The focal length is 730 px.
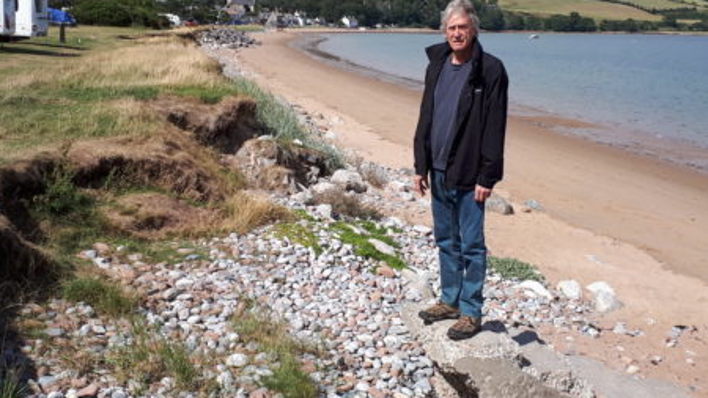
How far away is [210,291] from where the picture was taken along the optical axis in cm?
695

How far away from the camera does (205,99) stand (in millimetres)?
13079

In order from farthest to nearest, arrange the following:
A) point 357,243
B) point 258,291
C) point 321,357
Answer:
point 357,243 → point 258,291 → point 321,357

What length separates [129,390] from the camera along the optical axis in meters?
5.03

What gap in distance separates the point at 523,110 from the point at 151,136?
21.5 metres

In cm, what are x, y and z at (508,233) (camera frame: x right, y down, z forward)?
(249, 56, 1171)

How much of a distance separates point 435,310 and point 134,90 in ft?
30.3

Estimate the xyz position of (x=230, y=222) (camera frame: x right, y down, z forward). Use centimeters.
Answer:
(-147, 28, 870)

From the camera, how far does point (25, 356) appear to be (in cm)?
524

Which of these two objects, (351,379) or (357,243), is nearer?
(351,379)

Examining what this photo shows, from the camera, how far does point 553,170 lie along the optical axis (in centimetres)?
1760

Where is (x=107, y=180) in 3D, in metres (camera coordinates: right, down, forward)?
(-2.98, -0.23, 8.85)

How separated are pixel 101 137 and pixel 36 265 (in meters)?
3.59

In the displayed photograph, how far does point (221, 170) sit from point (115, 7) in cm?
4517

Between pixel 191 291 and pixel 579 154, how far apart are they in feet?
50.3

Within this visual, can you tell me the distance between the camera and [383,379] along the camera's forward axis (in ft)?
19.1

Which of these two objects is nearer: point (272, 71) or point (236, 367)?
point (236, 367)

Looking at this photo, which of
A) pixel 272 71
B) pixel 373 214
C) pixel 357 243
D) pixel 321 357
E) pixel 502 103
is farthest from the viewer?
pixel 272 71

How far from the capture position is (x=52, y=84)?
44.8 ft

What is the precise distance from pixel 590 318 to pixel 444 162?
4107mm

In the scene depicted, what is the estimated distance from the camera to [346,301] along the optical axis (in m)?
7.19

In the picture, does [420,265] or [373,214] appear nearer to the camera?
[420,265]

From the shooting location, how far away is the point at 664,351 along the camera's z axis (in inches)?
309
